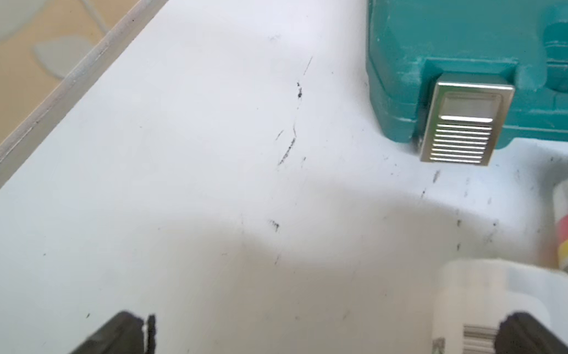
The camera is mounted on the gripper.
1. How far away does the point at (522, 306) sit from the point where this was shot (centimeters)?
~10.7 cm
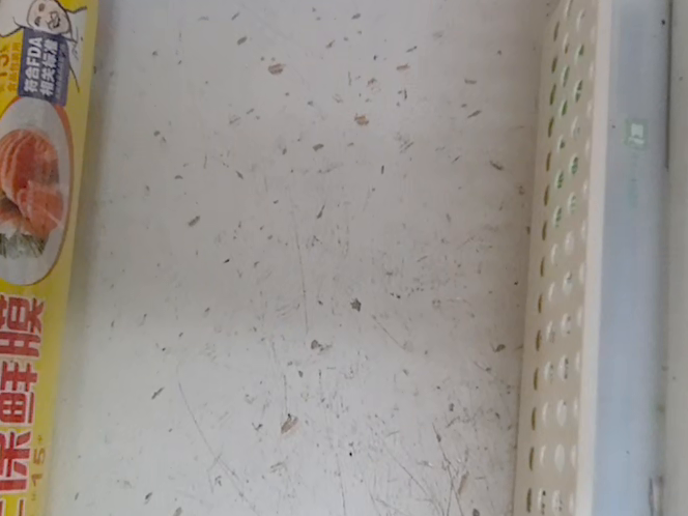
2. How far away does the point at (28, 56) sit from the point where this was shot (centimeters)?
~26.7 cm
